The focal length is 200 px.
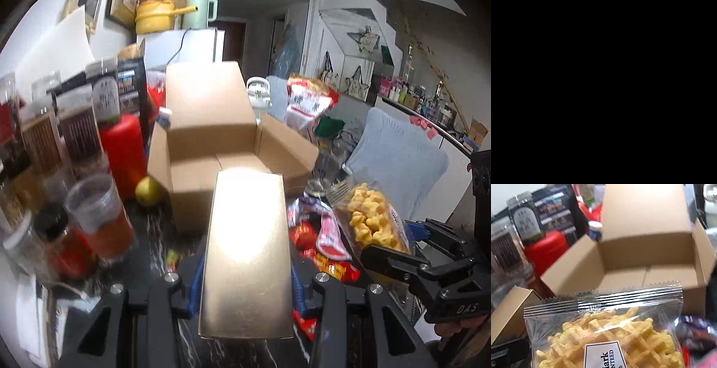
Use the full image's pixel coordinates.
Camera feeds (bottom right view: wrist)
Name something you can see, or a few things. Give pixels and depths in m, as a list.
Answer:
- open cardboard box [652, 265]: 0.503 m

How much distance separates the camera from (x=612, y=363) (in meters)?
0.089

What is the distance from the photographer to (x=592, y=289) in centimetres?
45.9

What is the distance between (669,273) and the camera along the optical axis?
451mm

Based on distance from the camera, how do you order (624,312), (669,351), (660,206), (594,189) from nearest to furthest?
(669,351) < (624,312) < (660,206) < (594,189)

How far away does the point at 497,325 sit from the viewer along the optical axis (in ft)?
0.512

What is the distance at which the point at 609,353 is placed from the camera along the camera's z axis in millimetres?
92

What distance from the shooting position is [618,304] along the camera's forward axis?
0.124 m

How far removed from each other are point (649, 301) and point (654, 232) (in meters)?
0.376

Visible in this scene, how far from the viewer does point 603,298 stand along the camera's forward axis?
130 millimetres

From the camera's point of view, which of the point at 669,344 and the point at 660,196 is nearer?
the point at 669,344

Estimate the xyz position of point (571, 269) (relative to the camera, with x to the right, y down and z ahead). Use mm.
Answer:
(-63, -14, 393)

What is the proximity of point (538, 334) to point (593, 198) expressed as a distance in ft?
2.513

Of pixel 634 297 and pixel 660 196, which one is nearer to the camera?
pixel 634 297

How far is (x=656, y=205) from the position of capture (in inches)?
19.37

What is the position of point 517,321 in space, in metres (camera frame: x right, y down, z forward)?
(-0.074, 0.035, 0.157)

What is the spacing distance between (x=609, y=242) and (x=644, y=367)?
43.7 centimetres

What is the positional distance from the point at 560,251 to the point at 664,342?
384 millimetres
